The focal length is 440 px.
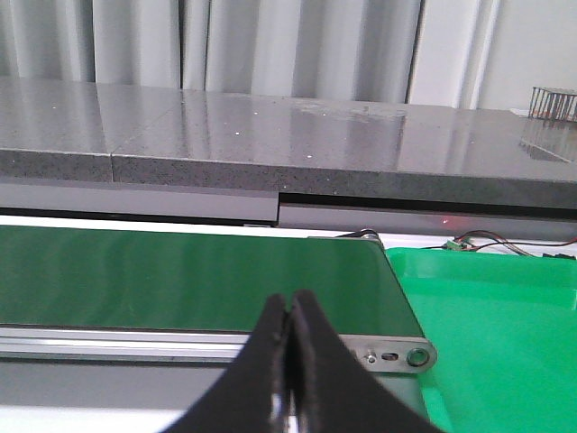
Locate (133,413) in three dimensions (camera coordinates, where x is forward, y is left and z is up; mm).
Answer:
(326, 111, -151)

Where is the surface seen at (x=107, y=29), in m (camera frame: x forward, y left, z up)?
(1.142, 0.454, 0.450)

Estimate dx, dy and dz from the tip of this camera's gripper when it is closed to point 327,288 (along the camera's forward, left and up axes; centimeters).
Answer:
(25.6, -3.2, -3.7)

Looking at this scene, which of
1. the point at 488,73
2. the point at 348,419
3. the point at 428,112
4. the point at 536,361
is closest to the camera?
the point at 348,419

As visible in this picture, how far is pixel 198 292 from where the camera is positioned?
35.3cm

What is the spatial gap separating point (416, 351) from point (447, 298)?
0.194 meters

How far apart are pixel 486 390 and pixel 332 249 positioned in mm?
175

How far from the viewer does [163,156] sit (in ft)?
1.947

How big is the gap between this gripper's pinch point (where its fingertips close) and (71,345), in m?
0.248

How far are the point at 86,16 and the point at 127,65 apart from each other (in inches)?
5.73

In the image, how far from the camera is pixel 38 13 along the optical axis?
1125 mm

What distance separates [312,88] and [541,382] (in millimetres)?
1001

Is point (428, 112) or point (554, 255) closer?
point (554, 255)

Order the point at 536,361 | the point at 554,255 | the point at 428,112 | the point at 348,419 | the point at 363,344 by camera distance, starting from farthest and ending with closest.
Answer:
the point at 428,112 → the point at 554,255 → the point at 536,361 → the point at 363,344 → the point at 348,419

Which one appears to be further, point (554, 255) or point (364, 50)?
point (364, 50)

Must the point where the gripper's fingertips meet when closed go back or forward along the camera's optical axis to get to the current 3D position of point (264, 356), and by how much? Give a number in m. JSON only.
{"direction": "back", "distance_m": 0.034}

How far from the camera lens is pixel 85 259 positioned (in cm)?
38.7

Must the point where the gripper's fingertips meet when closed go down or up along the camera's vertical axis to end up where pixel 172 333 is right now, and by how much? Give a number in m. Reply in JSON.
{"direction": "down", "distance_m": 0.056}

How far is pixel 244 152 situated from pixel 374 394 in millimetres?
586

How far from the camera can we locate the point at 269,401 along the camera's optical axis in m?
0.068

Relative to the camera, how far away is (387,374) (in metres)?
0.330

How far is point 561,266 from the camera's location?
519 millimetres

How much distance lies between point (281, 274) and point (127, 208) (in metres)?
0.327

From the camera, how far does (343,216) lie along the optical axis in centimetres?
64.3

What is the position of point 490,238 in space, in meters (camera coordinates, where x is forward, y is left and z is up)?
(0.638, -0.293, -0.046)

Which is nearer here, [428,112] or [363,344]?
[363,344]

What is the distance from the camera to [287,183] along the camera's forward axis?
0.607m
